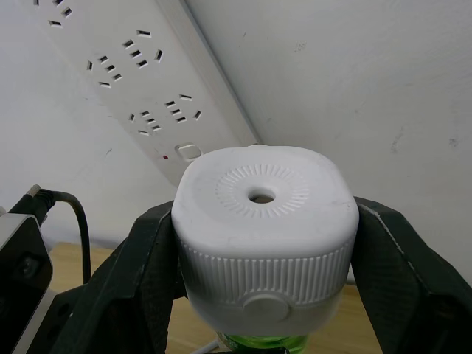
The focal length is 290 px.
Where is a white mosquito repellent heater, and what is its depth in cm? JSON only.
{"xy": [266, 215], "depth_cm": 7.8}
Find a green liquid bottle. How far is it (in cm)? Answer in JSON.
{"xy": [259, 342], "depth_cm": 9.1}
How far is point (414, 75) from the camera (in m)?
0.15
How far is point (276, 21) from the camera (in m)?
0.15
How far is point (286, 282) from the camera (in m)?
0.07
